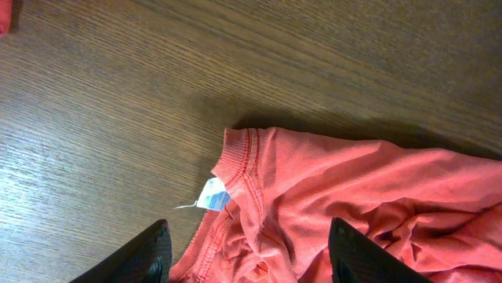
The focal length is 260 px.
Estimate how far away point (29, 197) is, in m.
0.189
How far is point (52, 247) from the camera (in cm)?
20.1
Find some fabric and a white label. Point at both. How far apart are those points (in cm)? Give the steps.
Fabric: at (417, 196), depth ~ 19.7 cm
White label: at (215, 197), depth ~ 19.8 cm
Gap across the image ~ 15.8 cm
Depth gap = 19.8 - 19.7 = 0.1 cm
Distance = sqrt(gap across the image**2 + depth gap**2) = sqrt(15.8**2 + 0.1**2) = 15.8 cm
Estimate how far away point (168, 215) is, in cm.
20.3
